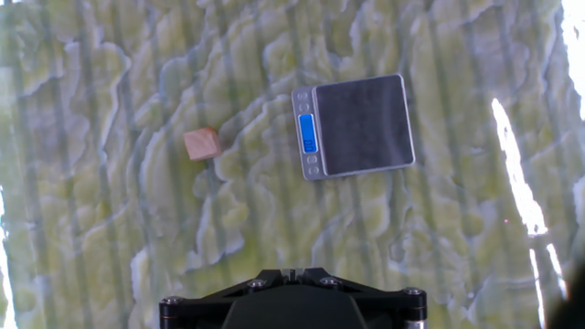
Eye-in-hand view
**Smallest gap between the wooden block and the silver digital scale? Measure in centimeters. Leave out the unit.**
8.6

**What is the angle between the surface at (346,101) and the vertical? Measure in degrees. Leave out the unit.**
88

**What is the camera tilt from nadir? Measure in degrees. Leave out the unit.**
2

